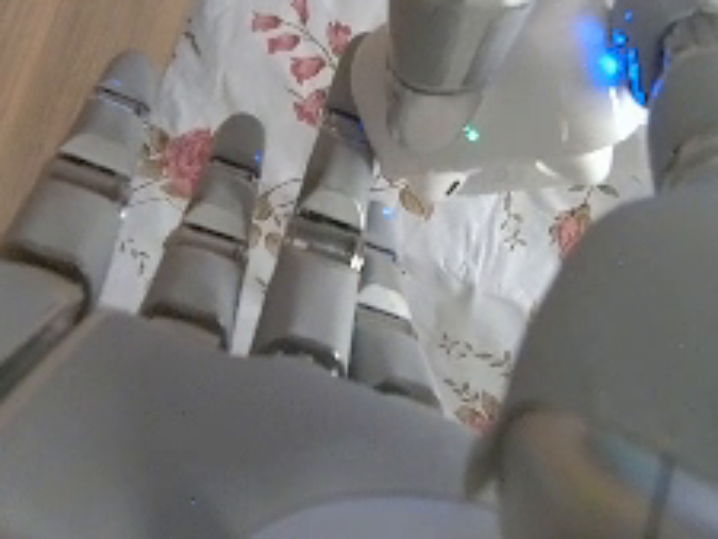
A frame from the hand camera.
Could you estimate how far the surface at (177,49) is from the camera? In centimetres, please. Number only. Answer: 54.0
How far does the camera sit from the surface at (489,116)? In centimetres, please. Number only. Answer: 13.8
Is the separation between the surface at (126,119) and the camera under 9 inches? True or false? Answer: True.
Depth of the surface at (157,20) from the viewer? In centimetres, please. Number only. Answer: 46.6
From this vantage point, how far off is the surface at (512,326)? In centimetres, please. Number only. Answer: 56.7
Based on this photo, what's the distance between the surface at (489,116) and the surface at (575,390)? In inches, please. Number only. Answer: 3.7
